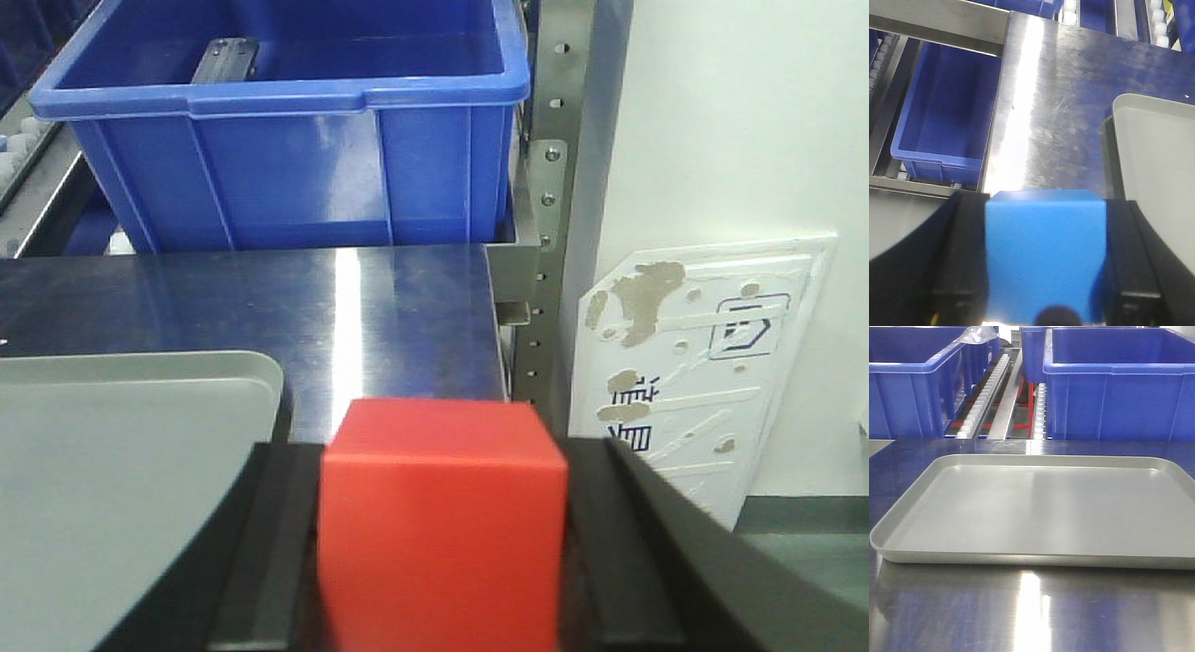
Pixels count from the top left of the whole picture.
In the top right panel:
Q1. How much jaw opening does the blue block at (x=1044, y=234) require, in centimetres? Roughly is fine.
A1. 3 cm

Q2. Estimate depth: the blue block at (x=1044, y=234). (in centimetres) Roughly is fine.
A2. 9 cm

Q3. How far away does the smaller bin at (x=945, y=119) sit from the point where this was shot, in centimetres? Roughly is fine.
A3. 105 cm

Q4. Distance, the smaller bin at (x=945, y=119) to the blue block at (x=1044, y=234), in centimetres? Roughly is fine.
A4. 101 cm

